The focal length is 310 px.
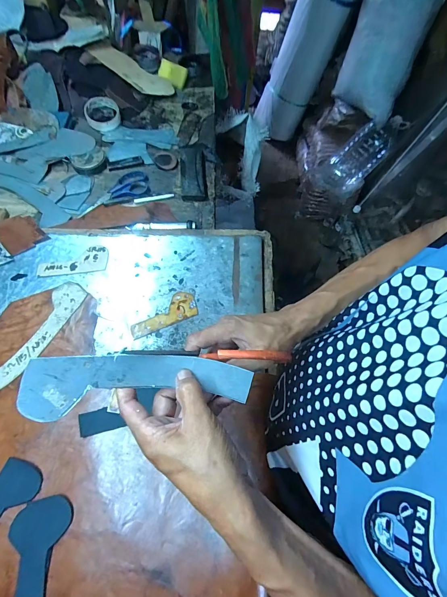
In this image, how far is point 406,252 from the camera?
1.221 ft

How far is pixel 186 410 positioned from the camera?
256 millimetres

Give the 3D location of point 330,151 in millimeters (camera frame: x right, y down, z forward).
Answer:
(610, -835, 1746)

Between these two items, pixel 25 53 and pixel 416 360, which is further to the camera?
pixel 25 53

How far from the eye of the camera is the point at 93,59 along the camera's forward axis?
0.815 m

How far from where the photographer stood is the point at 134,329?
1.705 ft

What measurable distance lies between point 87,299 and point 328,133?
1.743m

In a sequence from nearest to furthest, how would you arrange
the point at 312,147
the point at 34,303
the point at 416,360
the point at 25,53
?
the point at 416,360 → the point at 34,303 → the point at 25,53 → the point at 312,147

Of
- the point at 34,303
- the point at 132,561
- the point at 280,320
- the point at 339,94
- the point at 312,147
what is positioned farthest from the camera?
the point at 312,147

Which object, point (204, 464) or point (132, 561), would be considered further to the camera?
point (132, 561)

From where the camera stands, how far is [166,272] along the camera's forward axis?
0.567m

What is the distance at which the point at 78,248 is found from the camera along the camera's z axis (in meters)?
0.587

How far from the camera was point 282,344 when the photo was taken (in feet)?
1.086

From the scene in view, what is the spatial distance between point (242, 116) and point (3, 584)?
1.182m

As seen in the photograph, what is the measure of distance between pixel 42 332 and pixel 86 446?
20.0 centimetres

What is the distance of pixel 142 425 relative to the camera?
0.841ft

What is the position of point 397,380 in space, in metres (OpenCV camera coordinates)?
(0.129, 0.061, 0.227)

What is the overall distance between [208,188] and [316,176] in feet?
3.906

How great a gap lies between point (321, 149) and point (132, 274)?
63.78 inches

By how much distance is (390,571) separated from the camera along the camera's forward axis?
21.0 cm

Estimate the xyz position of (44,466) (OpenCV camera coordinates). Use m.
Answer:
(-0.248, 0.233, 0.424)

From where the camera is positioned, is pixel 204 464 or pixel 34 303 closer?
pixel 204 464

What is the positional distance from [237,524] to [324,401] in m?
0.131
